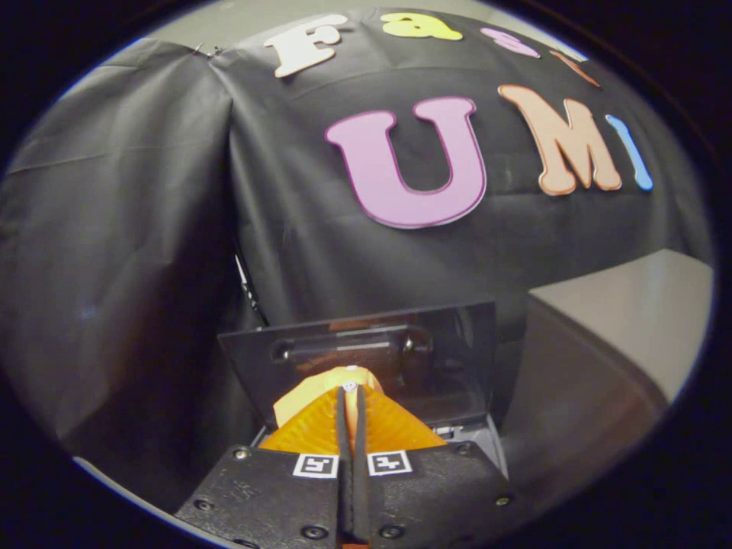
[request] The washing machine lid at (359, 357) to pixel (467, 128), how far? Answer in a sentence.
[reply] The 3D distance between the washing machine lid at (359, 357) and pixel (467, 128) comes to 0.473 meters.
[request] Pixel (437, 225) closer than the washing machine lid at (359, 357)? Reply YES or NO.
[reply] NO.
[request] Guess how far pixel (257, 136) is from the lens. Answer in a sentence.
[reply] Pixel (257, 136) has a depth from the camera of 0.446 meters.
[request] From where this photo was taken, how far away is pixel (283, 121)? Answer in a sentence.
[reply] The distance between the camera and pixel (283, 121) comes out to 0.446 meters.
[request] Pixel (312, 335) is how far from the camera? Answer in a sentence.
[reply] The camera sees pixel (312, 335) at a depth of 0.257 meters.
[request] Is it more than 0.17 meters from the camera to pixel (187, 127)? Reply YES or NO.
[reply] YES.
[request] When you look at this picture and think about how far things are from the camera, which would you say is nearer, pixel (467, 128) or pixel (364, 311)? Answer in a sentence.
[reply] Of pixel (467, 128) and pixel (364, 311), the one in front from the camera's view is pixel (467, 128).
